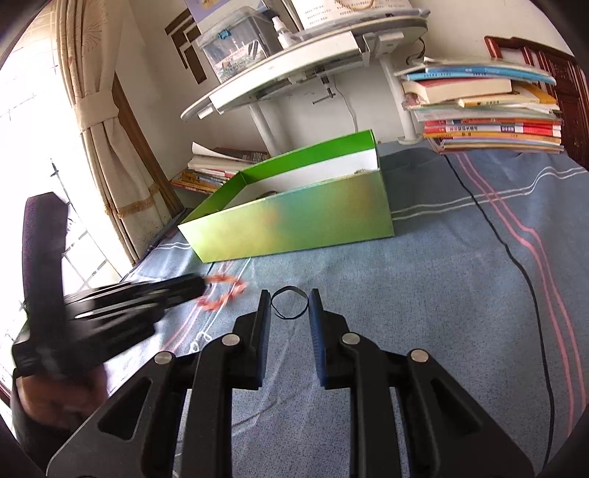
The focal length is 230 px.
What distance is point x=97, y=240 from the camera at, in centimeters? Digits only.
50.8

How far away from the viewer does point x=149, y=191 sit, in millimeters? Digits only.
505

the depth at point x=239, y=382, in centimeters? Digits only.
6.5

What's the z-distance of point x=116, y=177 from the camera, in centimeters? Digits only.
42.2

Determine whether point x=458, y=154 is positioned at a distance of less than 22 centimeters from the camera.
no

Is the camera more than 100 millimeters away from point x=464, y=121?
yes

